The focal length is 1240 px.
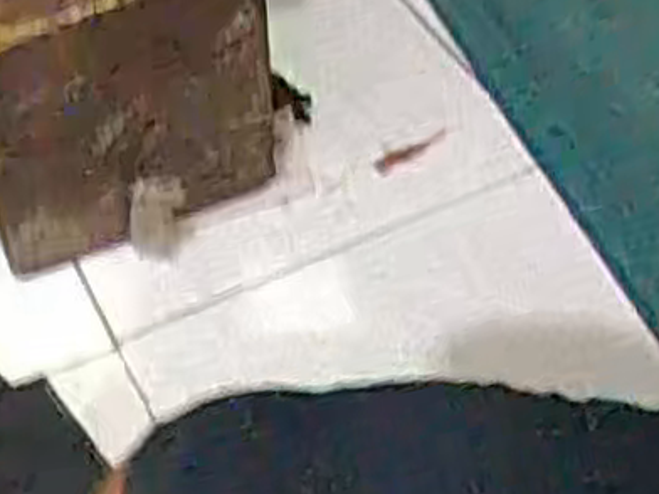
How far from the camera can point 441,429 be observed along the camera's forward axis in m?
0.619

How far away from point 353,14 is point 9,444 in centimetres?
54.5

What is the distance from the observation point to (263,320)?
980 mm

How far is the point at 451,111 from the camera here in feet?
3.654

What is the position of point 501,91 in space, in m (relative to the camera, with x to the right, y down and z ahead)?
(0.168, -0.152, 1.235)

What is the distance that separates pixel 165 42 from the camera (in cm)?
89.4

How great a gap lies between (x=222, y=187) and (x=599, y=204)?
35.4cm

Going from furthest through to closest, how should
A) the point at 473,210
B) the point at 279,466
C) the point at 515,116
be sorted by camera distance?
the point at 515,116 > the point at 473,210 > the point at 279,466

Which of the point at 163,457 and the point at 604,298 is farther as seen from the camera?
the point at 604,298

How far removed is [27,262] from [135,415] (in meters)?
0.157

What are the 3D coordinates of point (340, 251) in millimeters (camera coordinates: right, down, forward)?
(9, 3, 1017)

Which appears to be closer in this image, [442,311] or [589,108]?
[442,311]

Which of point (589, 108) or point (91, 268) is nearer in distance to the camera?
point (91, 268)

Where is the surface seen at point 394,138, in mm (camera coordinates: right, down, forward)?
(56, -95, 1092)

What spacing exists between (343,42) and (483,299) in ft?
0.966

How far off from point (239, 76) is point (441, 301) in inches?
9.63

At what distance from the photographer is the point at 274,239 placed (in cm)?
101.7

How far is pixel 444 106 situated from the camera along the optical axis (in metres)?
1.115

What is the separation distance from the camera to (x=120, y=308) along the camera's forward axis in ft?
3.185

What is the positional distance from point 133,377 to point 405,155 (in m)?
0.315

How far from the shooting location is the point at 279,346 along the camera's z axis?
980 millimetres

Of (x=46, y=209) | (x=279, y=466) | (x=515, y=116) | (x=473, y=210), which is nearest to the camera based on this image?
(x=279, y=466)

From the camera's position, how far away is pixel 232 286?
3.234 feet
